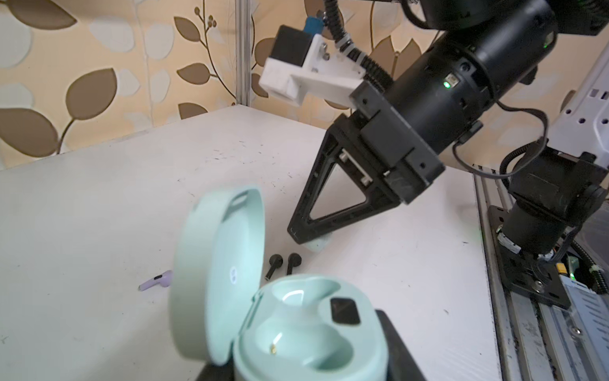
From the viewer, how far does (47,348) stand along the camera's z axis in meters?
0.232

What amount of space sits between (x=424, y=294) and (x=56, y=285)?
395 mm

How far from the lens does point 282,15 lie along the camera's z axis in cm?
74.5

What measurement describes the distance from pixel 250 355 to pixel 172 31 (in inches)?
29.45

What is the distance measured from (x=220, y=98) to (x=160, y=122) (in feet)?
0.705

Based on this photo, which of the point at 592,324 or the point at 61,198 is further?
the point at 61,198

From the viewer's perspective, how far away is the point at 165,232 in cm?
35.4

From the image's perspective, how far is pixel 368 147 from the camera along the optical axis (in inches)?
6.31

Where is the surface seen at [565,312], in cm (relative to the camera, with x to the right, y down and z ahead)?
(30.9, 13.4, 31.1)

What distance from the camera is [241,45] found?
81.3 centimetres

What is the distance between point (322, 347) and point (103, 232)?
37.5 cm

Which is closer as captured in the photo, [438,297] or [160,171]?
[438,297]

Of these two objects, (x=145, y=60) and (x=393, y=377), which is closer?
(x=393, y=377)

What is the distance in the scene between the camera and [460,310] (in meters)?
0.302

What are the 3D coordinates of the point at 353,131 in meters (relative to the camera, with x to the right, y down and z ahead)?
(0.031, -0.035, 0.163)

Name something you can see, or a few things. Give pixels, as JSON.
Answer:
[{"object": "mint charging case", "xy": [310, 365]}]

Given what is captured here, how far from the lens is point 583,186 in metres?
0.292

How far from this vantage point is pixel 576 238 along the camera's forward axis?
433 mm
